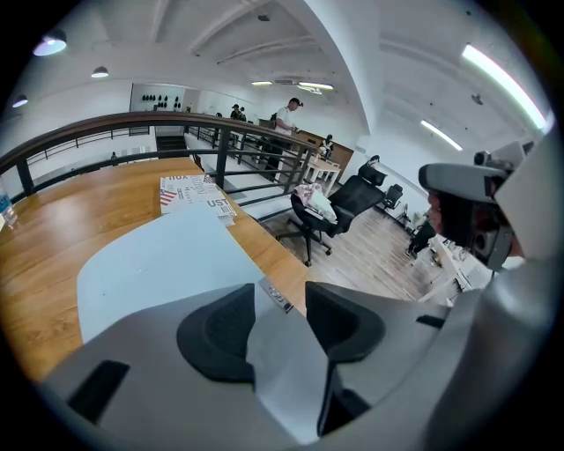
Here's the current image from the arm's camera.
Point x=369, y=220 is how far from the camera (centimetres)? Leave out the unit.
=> 305.2
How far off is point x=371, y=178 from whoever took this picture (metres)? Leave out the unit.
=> 1.228
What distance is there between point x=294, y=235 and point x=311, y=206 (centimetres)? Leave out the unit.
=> 40.1
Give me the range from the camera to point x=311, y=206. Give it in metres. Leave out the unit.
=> 1.238
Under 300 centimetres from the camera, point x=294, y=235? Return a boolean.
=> true
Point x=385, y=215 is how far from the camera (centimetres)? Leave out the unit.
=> 414.7
